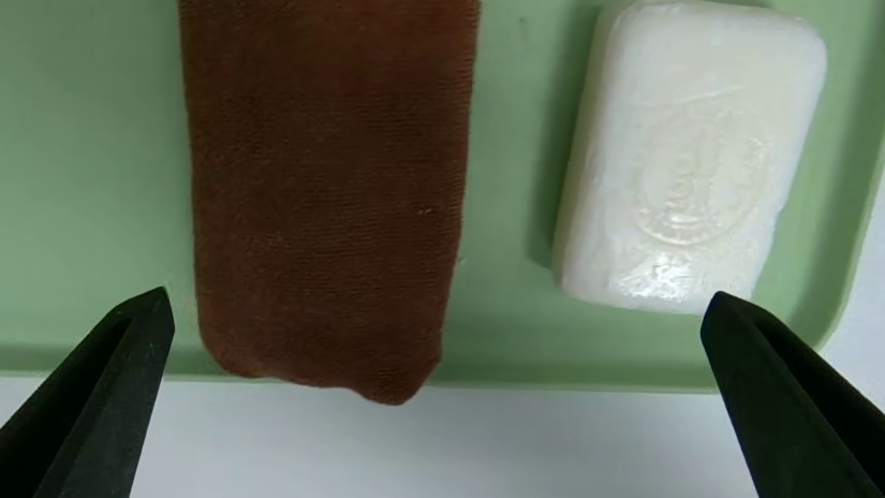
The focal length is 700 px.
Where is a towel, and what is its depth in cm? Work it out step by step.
Position in the image: (327, 158)
Opposite edges: (191, 180), (466, 180)
Span in pixels = 466 - 191 = 275 px
Real span: about 7.4 cm
Depth = focal length * real span / span in pixels = 700 * 7.4 / 275 = 18.8 cm
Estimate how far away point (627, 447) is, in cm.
25.9
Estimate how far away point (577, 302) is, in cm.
23.8
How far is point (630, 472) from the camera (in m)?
0.263
